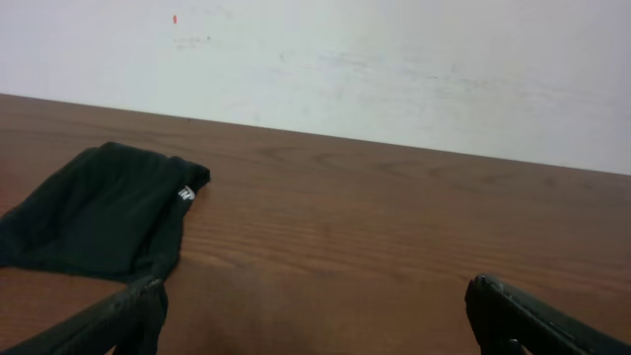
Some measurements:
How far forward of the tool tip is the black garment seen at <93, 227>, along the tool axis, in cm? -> 17.5 centimeters in the pointing direction.
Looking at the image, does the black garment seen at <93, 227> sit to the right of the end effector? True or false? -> false
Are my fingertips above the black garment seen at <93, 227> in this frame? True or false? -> False.
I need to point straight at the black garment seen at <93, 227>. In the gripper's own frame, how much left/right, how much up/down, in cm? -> Move the gripper 21.1 centimeters left and 9.9 centimeters down.
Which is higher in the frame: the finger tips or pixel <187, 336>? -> In the frame, the finger tips appear higher than pixel <187, 336>.
